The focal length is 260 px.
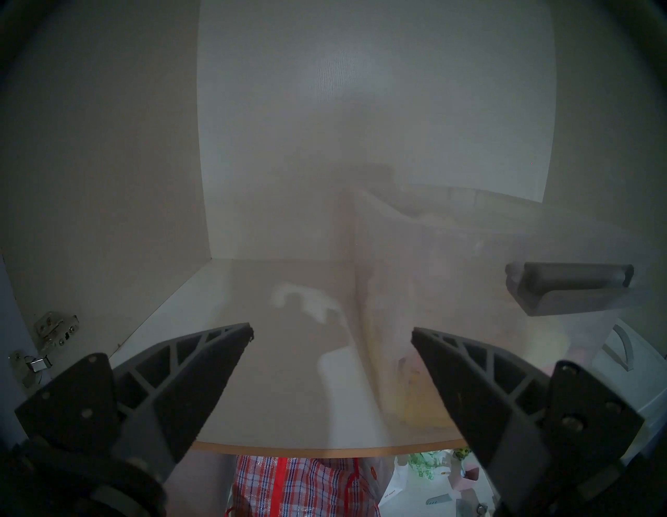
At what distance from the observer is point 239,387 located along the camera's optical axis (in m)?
0.282

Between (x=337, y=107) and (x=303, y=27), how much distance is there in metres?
0.205

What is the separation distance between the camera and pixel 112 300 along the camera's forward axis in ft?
1.125

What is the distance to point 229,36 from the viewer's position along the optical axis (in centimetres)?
50.6

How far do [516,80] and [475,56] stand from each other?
0.439ft

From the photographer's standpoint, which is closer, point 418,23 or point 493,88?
point 418,23

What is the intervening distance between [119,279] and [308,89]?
0.554 metres

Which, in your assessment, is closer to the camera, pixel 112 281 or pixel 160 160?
pixel 112 281

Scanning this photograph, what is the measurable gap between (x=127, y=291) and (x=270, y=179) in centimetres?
40.8

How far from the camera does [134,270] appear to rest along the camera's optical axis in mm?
401

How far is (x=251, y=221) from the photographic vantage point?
67.7cm

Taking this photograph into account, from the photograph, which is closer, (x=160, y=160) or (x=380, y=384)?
(x=380, y=384)

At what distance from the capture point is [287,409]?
261 millimetres

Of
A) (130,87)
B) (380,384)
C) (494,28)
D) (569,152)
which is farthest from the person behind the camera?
(569,152)

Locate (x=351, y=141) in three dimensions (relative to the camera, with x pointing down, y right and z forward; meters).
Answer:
(-0.284, 0.048, 0.611)

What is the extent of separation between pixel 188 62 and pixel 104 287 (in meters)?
0.515

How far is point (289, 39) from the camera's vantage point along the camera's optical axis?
0.518 metres

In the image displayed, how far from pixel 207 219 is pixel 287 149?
0.287m

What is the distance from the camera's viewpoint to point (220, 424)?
23.9 centimetres

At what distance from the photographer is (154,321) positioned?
0.398 m

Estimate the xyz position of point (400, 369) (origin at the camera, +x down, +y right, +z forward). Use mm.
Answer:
(114, 69, 249)

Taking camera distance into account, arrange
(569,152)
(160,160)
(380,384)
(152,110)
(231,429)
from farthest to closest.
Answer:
(569,152) → (160,160) → (152,110) → (380,384) → (231,429)

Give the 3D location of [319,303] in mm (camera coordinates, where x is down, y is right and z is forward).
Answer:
(87, -22, 470)
